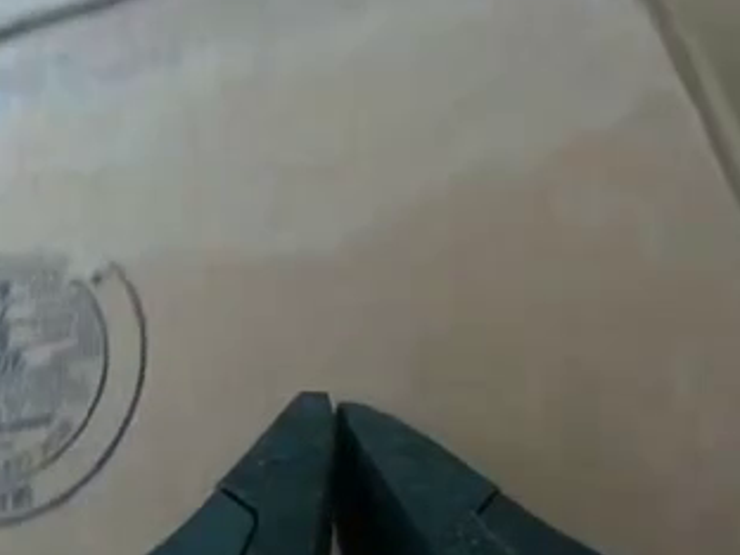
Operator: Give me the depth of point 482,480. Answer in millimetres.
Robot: Approx. 78 millimetres.
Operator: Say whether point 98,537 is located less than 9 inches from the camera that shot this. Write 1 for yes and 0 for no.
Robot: 1
